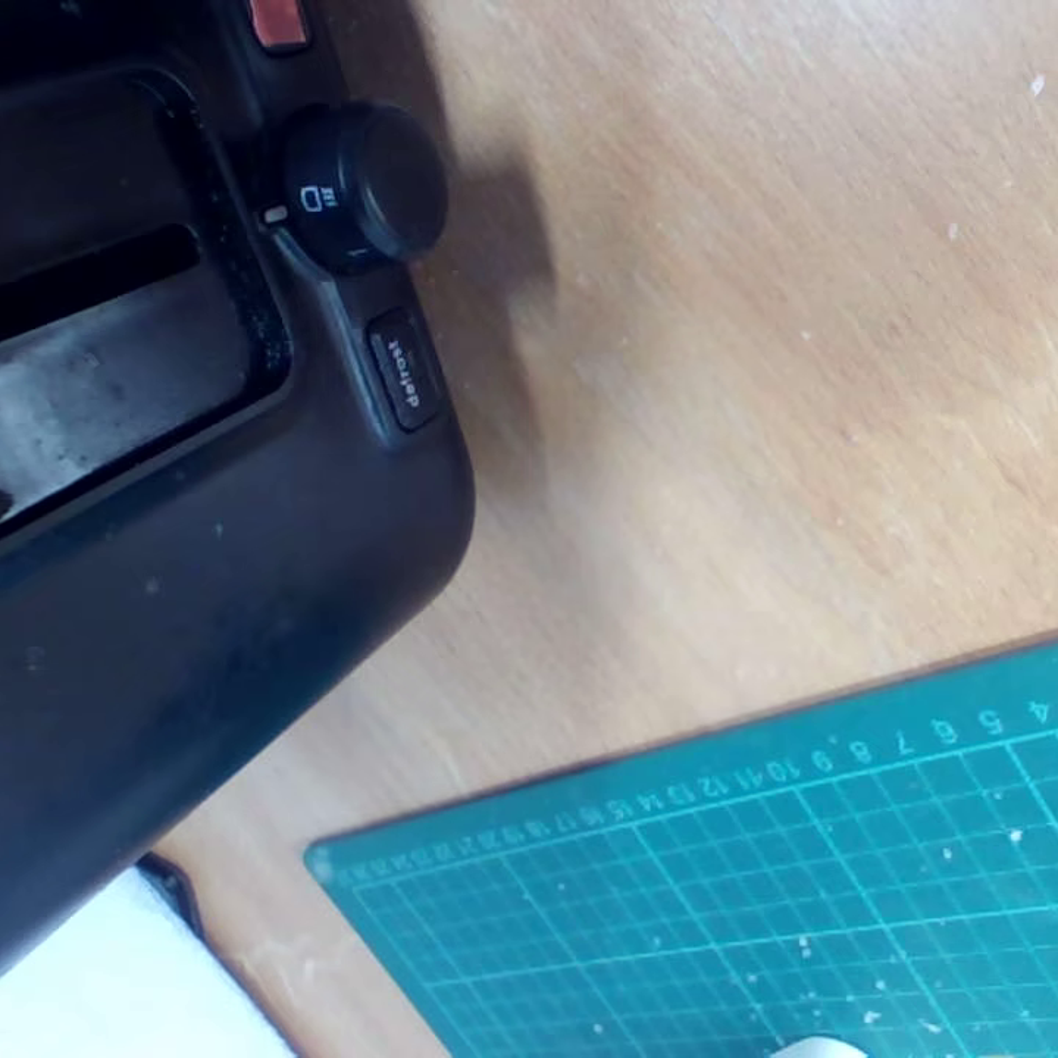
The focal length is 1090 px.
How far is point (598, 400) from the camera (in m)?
0.314
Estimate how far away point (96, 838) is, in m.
0.198
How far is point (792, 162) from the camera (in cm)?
25.7
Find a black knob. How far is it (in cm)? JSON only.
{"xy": [366, 181], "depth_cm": 22.9}
